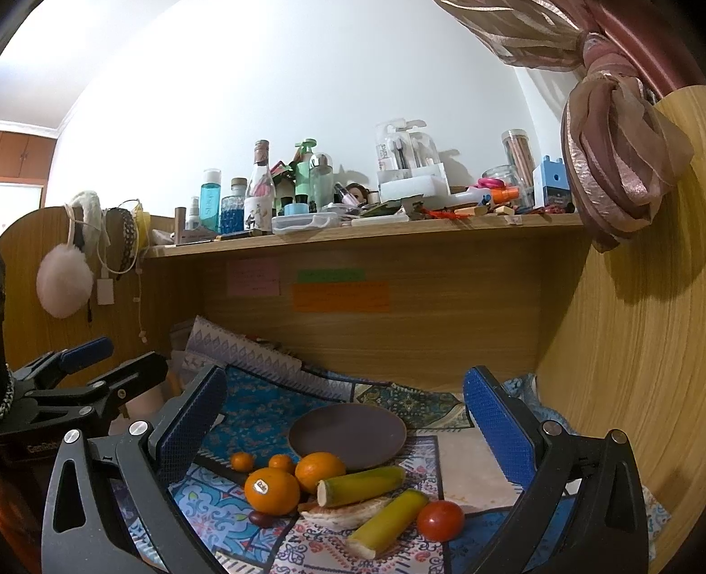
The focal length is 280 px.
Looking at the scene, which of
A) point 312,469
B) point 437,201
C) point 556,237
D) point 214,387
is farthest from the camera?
point 556,237

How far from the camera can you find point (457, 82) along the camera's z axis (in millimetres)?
471

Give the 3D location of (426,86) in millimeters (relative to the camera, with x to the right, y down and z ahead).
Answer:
(168, -449, 490)

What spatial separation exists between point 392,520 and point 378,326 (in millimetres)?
377

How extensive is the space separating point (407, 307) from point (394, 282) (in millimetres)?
54

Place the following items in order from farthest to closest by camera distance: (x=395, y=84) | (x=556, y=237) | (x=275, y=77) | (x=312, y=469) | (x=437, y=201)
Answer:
(x=275, y=77) → (x=395, y=84) → (x=556, y=237) → (x=437, y=201) → (x=312, y=469)

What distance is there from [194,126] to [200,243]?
53.8 cm

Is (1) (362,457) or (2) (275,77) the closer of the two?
(1) (362,457)

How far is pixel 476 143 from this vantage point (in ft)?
1.584

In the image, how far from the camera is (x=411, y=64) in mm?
489

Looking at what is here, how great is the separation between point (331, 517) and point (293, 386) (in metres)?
0.308

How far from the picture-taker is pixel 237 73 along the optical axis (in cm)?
59.3

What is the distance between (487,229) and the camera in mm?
295

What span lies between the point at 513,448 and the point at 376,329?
0.488m

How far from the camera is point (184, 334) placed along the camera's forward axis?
556mm

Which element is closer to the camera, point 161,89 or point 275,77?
point 275,77

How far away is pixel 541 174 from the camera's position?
0.316 meters

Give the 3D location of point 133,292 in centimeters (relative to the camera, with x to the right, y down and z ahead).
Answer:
(-42.2, 1.0, 41.4)

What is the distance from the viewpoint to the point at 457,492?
261mm

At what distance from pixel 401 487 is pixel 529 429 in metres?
0.319

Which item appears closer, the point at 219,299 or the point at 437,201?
the point at 437,201

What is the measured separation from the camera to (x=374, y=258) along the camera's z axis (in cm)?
53.9

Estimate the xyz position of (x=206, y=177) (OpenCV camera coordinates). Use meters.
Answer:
(-0.298, -0.225, 0.484)
